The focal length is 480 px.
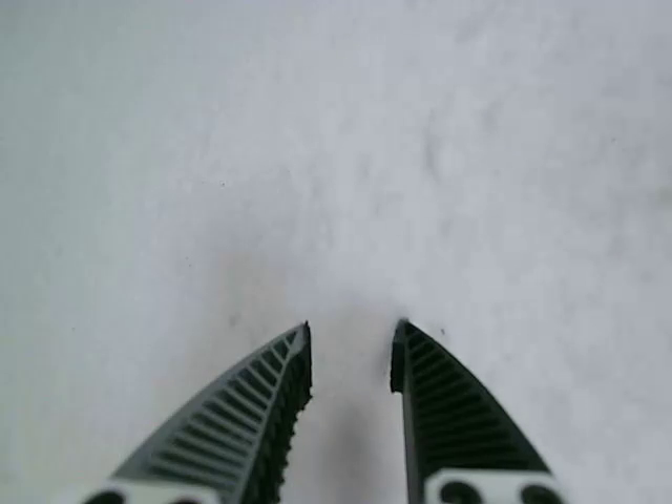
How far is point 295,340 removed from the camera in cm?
12.4

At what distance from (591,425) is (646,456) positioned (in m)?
0.01

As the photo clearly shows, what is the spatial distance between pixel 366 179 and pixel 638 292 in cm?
8.7

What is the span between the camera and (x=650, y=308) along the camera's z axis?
13.0 centimetres

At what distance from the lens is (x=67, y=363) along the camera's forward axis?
19.3cm

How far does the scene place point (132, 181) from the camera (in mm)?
202

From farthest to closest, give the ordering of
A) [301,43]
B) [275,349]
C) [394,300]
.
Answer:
[301,43], [394,300], [275,349]

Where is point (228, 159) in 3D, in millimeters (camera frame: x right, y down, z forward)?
(-38, -34, 188)

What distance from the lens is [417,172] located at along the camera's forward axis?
0.16 metres

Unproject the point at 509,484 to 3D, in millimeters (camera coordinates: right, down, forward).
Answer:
(29, 37, 75)

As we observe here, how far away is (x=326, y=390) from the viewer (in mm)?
154

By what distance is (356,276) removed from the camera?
159 millimetres

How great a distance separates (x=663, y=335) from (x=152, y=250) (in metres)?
0.17

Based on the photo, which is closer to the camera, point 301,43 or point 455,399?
point 455,399

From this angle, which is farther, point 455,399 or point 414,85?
point 414,85

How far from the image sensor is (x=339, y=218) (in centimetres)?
16.6

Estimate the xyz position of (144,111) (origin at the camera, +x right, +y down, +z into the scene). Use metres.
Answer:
(-0.079, -0.058, 0.209)

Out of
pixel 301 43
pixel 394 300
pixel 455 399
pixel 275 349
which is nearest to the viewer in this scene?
pixel 455 399

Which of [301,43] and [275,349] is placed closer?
[275,349]

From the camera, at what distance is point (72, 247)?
20.5 centimetres

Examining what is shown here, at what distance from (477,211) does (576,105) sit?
4.5 cm

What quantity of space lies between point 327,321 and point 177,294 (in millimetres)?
61

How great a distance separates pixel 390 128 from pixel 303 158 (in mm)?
33
